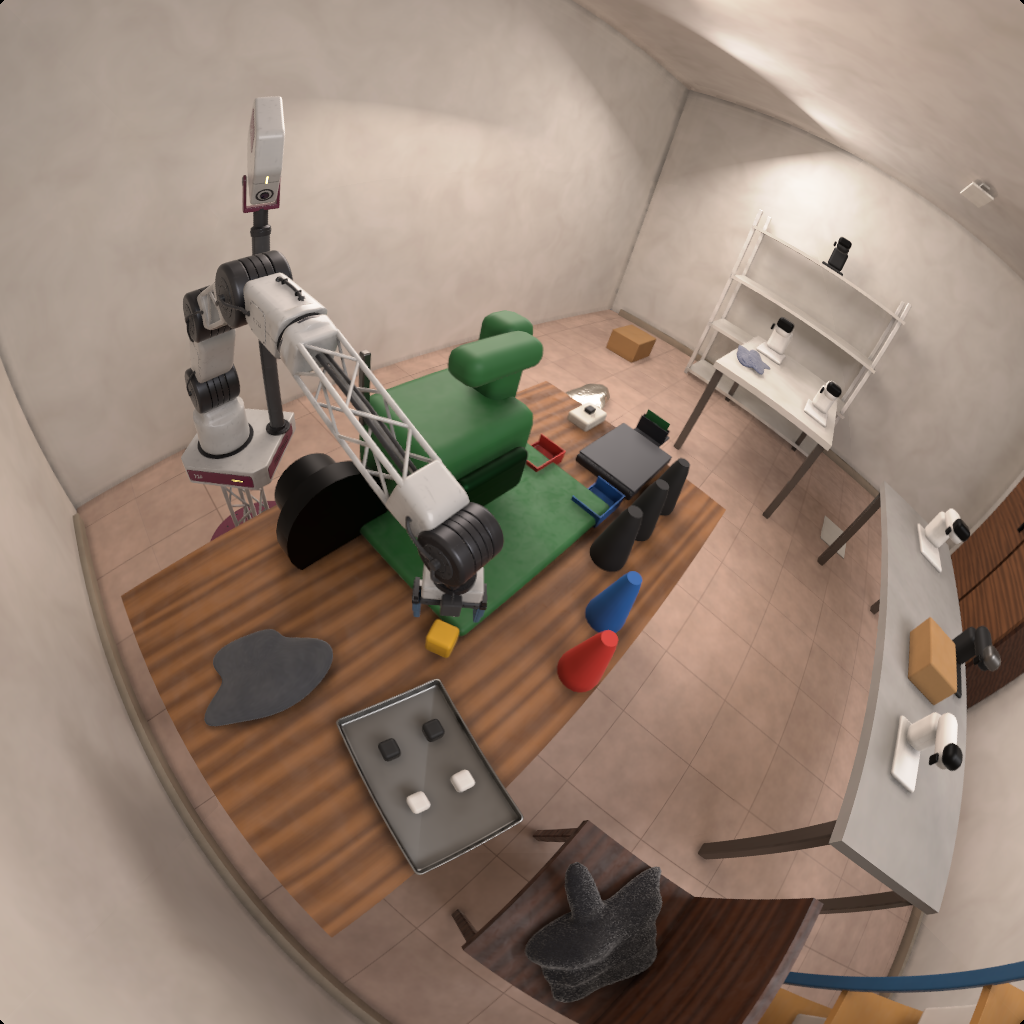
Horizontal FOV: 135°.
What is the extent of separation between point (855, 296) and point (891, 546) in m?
2.999

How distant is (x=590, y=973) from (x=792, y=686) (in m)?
1.878

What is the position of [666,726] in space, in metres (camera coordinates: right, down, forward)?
(0.671, 0.932, 1.650)

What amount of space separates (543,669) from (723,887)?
1.475 metres

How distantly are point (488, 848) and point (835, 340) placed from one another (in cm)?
434.2

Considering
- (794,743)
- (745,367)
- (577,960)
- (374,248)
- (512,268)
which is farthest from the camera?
(512,268)

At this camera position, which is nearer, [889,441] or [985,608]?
[985,608]

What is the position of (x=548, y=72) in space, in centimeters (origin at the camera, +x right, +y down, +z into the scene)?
(25.3, -304.9, 190.2)

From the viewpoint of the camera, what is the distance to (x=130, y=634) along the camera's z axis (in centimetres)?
131.5

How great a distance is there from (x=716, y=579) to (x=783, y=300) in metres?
3.058

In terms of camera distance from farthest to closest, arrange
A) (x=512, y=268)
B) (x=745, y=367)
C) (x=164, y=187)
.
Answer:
(x=512, y=268)
(x=745, y=367)
(x=164, y=187)

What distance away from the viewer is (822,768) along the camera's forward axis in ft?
5.155

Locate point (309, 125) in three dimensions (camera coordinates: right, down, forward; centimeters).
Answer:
(-98.5, -188.0, 135.2)

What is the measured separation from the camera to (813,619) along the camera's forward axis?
7.375 feet

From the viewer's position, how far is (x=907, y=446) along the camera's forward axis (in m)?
3.173

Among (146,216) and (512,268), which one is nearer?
(146,216)

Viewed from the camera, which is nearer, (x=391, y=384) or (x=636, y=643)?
(x=636, y=643)

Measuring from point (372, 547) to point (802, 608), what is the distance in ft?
8.497

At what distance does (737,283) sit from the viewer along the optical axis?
12.312 feet

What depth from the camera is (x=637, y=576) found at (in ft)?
2.908

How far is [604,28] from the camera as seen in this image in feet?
5.738

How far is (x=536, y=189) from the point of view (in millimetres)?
2742

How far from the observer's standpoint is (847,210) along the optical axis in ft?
8.341
